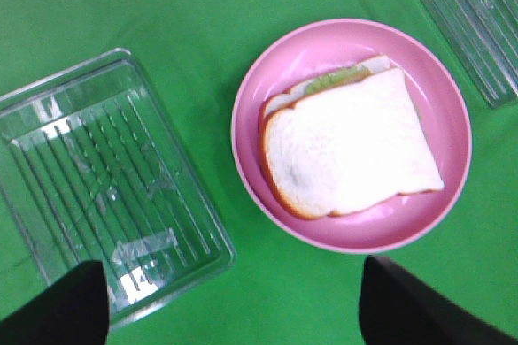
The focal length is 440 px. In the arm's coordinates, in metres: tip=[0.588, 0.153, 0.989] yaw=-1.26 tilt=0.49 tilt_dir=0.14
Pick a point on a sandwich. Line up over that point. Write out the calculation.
Sandwich: at (350, 145)
Spot straight below the gripper: (198, 246)
Offset right in the image ≈ 0.119 m
Offset up in the image ≈ 0.084 m
Image right, in the arm's axes = (cos(yaw), sin(yaw)) = (cos(-1.26), sin(-1.26)) = (0.306, -0.952)
Image up, in the arm's axes = (-sin(yaw), cos(yaw)) = (0.952, 0.306)
Move = offset right * image right + offset up * image up = 0.119 * (0.306, -0.952) + 0.084 * (0.952, 0.306) = (0.116, -0.088) m
Target = tip + move = (0.588, 0.153) + (0.116, -0.088) = (0.704, 0.065) m
Distance to move = sqrt(0.116^2 + (-0.088)^2) = 0.146 m
Lined up before the move (within 0.02 m)? 0.146 >= 0.02, so no
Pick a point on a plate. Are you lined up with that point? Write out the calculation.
Plate: at (242, 150)
Spot straight below the gripper: (198, 246)
Offset right in the image ≈ 0.035 m
Offset up in the image ≈ 0.081 m
Image right, in the arm's axes = (cos(yaw), sin(yaw)) = (cos(-1.26), sin(-1.26)) = (0.306, -0.952)
Image up, in the arm's axes = (-sin(yaw), cos(yaw)) = (0.952, 0.306)
Move = offset right * image right + offset up * image up = 0.035 * (0.306, -0.952) + 0.081 * (0.952, 0.306) = (0.088, -0.009) m
Target = tip + move = (0.588, 0.153) + (0.088, -0.009) = (0.676, 0.144) m
Distance to move = sqrt(0.088^2 + (-0.009)^2) = 0.088 m
Lined up (within 0.02 m)? 0.088 >= 0.02, so no
